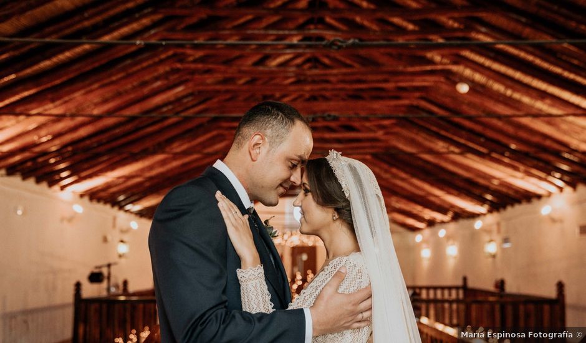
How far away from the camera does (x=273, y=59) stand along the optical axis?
11.2m

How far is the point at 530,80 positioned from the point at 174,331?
26.8 ft

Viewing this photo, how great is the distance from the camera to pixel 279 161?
2289mm

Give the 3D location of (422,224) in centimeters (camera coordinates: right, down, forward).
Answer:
(494, 201, 2467)

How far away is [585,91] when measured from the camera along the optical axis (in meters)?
8.46

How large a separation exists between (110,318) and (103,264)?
6.77 meters

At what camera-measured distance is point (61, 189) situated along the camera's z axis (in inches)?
519

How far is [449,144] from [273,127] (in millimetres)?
11809

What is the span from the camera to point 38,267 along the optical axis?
475 inches

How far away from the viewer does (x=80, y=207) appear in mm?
14070

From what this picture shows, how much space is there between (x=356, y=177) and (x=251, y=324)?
47.9 inches

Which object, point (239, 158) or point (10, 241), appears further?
point (10, 241)

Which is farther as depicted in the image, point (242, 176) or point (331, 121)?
point (331, 121)

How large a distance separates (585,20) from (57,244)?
10.6 metres

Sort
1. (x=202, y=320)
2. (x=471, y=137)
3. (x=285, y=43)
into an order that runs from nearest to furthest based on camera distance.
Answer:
(x=202, y=320) < (x=285, y=43) < (x=471, y=137)

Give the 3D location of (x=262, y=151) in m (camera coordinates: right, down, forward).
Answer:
(-0.11, -0.07, 2.27)

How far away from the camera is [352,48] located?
9.02 metres

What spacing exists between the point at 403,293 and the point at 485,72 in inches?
288

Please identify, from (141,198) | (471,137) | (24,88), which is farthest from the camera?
(141,198)

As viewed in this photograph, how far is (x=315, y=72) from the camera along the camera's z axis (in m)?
10.3

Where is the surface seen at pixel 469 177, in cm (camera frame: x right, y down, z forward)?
(411, 14, 1500)

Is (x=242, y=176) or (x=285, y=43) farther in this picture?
(x=285, y=43)

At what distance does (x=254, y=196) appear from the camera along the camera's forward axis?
2.35 m
